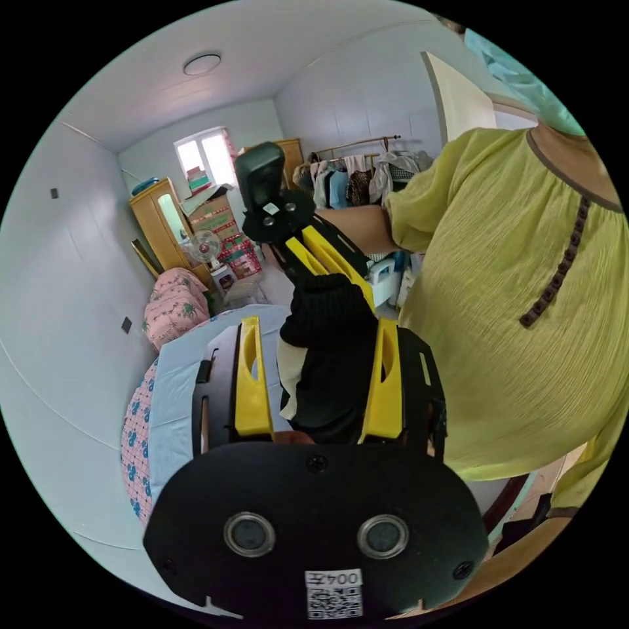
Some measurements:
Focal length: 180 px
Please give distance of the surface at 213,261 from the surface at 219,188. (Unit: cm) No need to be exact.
approx. 136 cm
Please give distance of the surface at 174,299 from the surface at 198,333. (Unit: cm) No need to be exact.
approx. 105 cm
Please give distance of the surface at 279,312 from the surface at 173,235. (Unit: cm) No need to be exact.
approx. 314 cm
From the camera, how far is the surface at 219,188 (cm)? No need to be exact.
approx. 252 cm
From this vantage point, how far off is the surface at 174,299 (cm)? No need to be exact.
approx. 175 cm
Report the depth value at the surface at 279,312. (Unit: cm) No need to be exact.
approx. 114 cm
